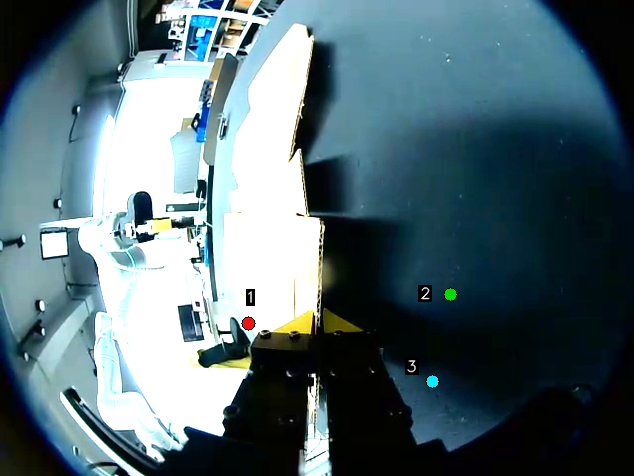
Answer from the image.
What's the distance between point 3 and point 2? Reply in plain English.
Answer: It's about 43 millimeters.
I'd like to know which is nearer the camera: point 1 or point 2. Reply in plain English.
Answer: Point 2.
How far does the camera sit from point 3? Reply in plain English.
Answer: Its depth is about 67 millimeters.
